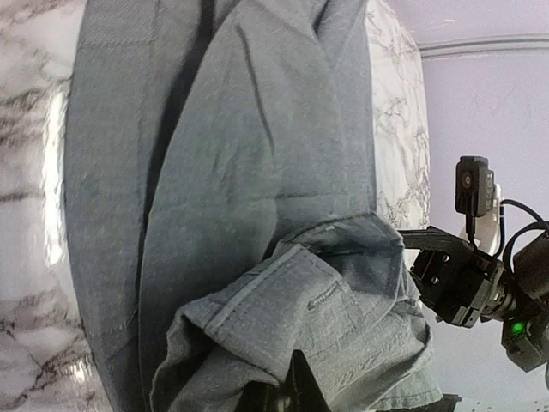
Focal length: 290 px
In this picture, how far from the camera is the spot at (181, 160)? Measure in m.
0.121
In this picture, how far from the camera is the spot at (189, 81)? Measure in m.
0.127
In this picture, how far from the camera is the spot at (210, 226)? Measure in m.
0.135
